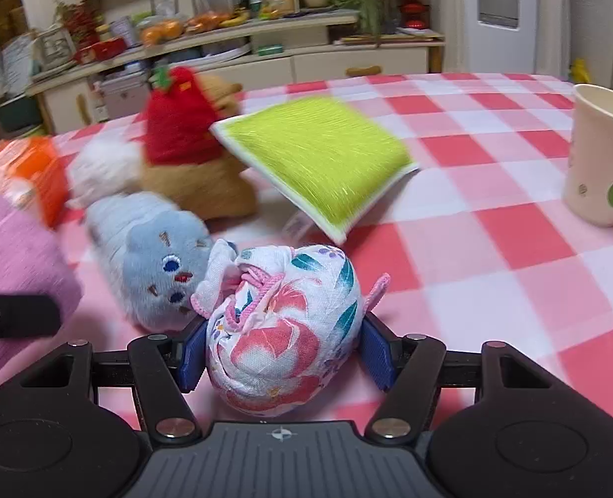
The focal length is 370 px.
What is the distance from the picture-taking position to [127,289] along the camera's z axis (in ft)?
0.485

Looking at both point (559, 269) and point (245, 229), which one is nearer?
point (559, 269)

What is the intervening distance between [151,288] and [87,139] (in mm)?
357

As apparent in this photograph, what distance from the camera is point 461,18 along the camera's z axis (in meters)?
1.023

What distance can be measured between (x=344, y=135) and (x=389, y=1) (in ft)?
4.217

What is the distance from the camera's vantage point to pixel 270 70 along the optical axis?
115.7 centimetres

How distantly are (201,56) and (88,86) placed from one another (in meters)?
0.459

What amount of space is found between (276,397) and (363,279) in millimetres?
89

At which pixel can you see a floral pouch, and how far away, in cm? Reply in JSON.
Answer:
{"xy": [284, 334], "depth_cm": 9.7}

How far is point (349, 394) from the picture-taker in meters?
0.135

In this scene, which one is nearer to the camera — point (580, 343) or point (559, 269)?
point (580, 343)

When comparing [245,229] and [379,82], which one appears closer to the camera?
[245,229]

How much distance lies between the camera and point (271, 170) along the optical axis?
0.177 metres

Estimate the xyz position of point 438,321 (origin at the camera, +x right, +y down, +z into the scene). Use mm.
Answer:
(58, 32, 151)

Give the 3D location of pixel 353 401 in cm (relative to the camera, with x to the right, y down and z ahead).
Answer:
(1.9, 5.8, 13.2)

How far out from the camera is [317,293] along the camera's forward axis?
107 mm

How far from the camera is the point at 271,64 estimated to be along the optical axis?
3.751 ft

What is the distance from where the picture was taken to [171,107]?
0.176 meters
